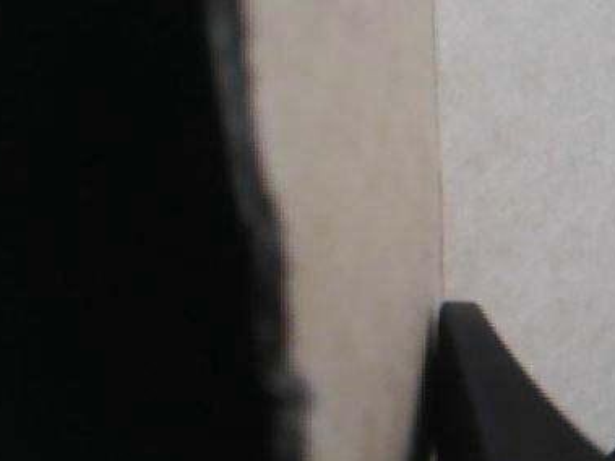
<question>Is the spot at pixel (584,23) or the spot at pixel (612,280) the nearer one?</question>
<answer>The spot at pixel (584,23).</answer>
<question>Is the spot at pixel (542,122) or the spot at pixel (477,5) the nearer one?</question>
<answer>The spot at pixel (477,5).</answer>
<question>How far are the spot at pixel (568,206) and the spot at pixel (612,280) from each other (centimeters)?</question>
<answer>3.5 centimeters.</answer>
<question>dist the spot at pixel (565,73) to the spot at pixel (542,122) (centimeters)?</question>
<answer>1.2 centimeters.</answer>
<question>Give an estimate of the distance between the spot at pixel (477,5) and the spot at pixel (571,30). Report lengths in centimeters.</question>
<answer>3.3 centimeters.</answer>
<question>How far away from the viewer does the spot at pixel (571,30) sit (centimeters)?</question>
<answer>16.3 centimeters.</answer>
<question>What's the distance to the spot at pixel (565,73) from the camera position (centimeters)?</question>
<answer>16.5 centimeters.</answer>
